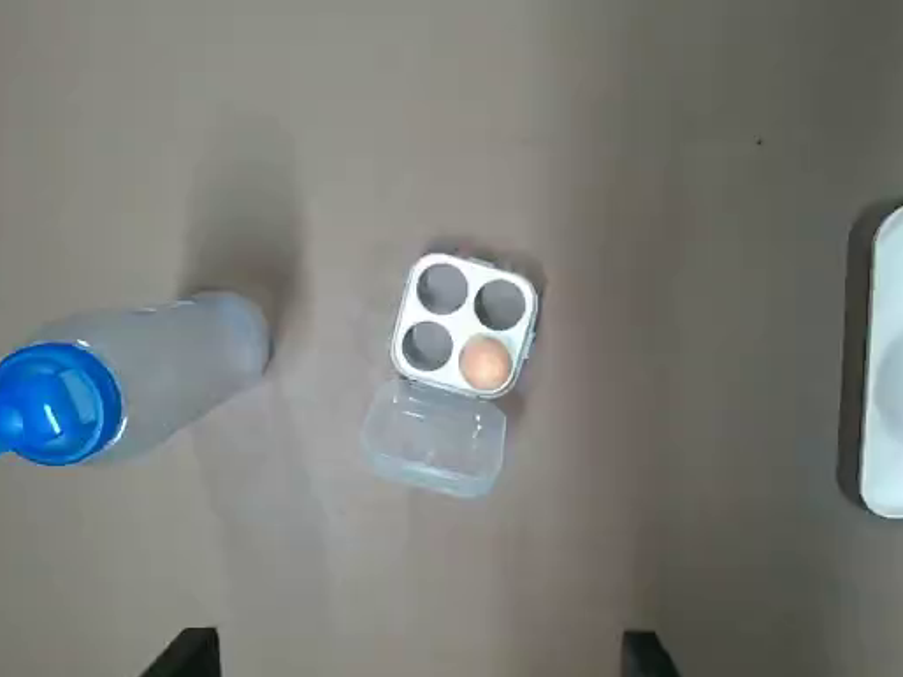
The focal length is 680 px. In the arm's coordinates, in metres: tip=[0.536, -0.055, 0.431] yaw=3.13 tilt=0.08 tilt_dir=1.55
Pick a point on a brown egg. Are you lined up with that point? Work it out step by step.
Brown egg: at (484, 361)
Where the gripper would land: (459, 379)
Error right in the picture ≈ 0.019 m
Error up in the picture ≈ 0.016 m
Picture right, in the arm's axes = (cos(yaw), sin(yaw)) = (cos(3.13), sin(3.13)) = (-1.000, 0.012)
Picture up, in the arm's axes = (-sin(yaw), cos(yaw)) = (-0.012, -1.000)
Move = error right × picture right + error up × picture up = 0.019 × (-1.000, 0.012) + 0.016 × (-0.012, -1.000) = (-0.019, -0.016) m
Target = tip + move = (0.536, -0.055) + (-0.019, -0.016) = (0.517, -0.071) m
Length of the move = √((-0.019)² + (-0.016)²) = 0.025 m
Lined up (within 0.02 m)? 0.025 ≥ 0.02, so no
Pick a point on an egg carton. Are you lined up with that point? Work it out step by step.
Egg carton: at (461, 299)
Where the gripper would land: (459, 379)
Error right in the picture ≈ 0.001 m
Error up in the picture ≈ 0.062 m
Picture right, in the arm's axes = (cos(yaw), sin(yaw)) = (cos(3.13), sin(3.13)) = (-1.000, 0.012)
Picture up, in the arm's axes = (-sin(yaw), cos(yaw)) = (-0.012, -1.000)
Move = error right × picture right + error up × picture up = 0.001 × (-1.000, 0.012) + 0.062 × (-0.012, -1.000) = (-0.002, -0.062) m
Target = tip + move = (0.536, -0.055) + (-0.002, -0.062) = (0.534, -0.117) m
Length of the move = √((-0.002)² + (-0.062)²) = 0.062 m
Lined up (within 0.02 m)? 0.062 ≥ 0.02, so no
